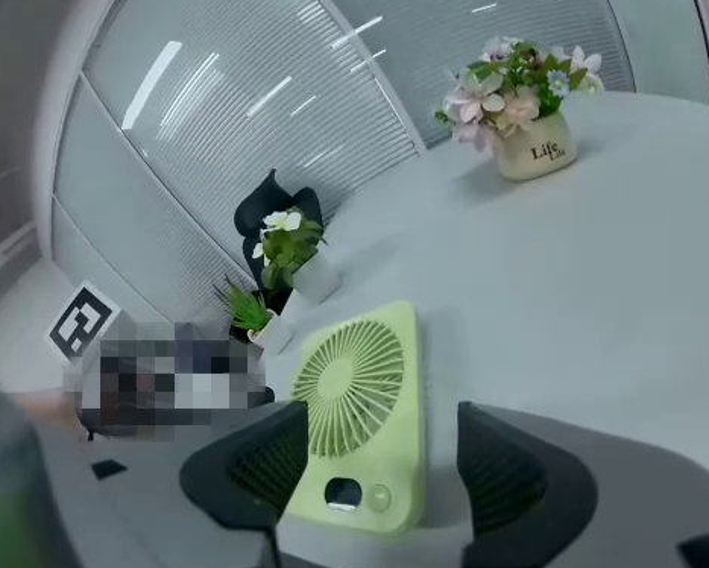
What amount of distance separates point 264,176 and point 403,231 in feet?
2.691

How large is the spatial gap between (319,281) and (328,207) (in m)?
0.720

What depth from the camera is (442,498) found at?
0.091m

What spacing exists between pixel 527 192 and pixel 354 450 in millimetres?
338

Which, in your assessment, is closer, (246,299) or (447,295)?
(447,295)

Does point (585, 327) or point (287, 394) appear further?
point (287, 394)

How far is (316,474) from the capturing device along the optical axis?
117 mm

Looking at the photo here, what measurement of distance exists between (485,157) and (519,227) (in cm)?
30.7

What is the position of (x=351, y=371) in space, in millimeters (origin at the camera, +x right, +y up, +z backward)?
(-3, -64, -162)

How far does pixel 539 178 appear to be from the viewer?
24.5cm

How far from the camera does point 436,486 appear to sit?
0.099 m

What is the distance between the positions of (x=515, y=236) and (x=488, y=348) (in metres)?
0.134

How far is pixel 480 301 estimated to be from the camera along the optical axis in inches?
6.95

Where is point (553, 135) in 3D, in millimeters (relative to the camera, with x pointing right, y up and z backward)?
(251, 198, -205)

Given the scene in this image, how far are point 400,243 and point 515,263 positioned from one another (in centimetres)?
18.9

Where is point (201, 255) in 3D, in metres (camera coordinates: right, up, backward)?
(-0.905, 0.170, -1.241)

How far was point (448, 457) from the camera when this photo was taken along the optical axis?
0.107 m

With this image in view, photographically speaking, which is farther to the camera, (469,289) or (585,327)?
(469,289)

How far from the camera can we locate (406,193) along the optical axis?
51.3cm

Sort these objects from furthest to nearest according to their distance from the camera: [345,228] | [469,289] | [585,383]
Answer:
[345,228] → [469,289] → [585,383]

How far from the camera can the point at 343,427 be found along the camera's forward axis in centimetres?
13.0

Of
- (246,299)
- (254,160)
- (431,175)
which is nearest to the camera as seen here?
(246,299)

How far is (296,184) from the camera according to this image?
93.6cm
